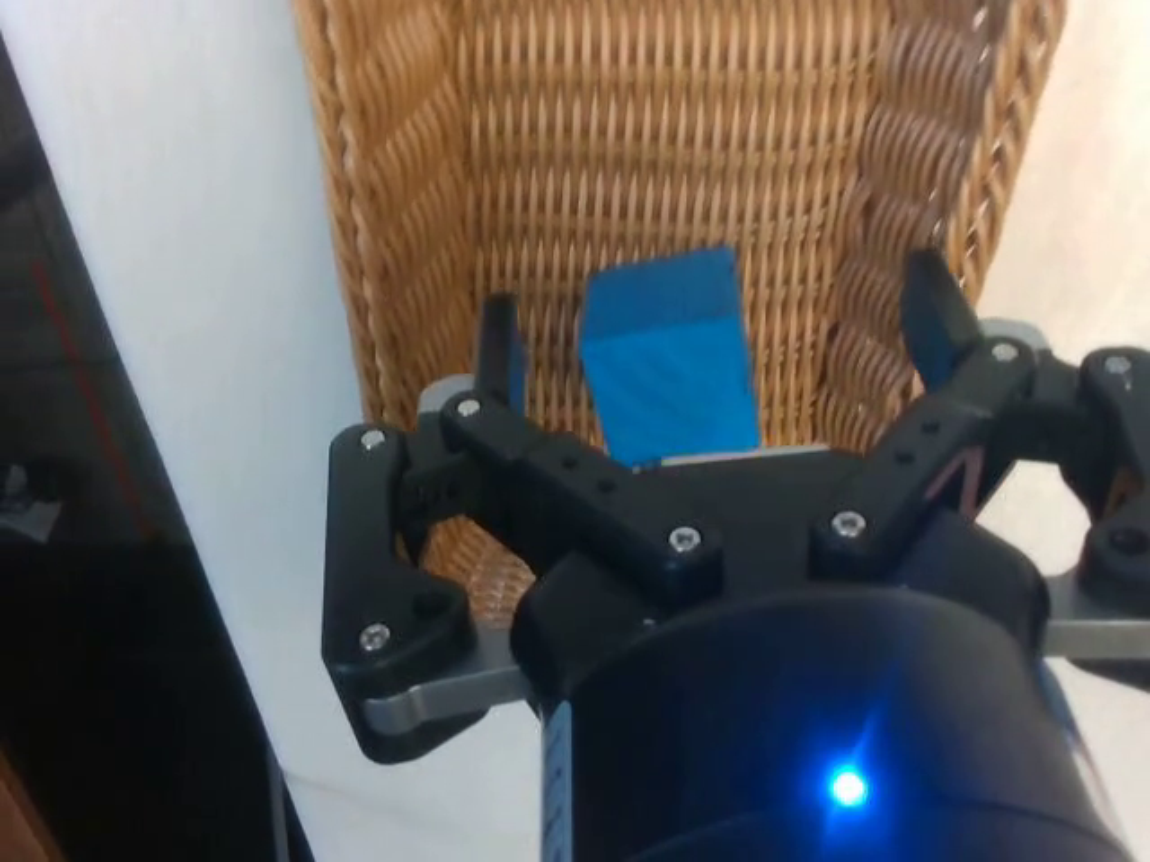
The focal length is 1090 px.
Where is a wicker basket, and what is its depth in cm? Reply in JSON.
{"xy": [521, 144], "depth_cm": 34.9}
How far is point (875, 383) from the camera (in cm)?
35.9
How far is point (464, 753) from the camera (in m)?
0.567
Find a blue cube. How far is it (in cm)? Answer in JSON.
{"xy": [665, 354], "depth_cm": 33.0}
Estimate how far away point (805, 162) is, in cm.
34.7
